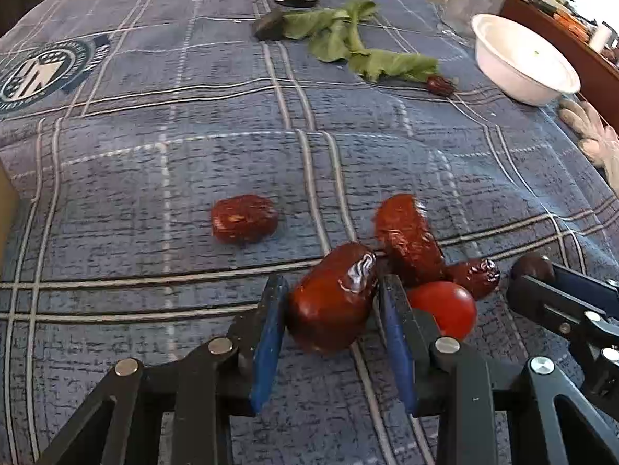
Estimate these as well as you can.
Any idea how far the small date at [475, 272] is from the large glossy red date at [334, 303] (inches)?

2.9 inches

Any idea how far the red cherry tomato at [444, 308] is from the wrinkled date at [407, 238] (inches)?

1.4 inches

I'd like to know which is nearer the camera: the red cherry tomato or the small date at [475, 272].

the red cherry tomato

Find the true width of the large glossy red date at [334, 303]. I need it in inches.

1.1 inches

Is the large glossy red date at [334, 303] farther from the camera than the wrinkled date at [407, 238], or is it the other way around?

the wrinkled date

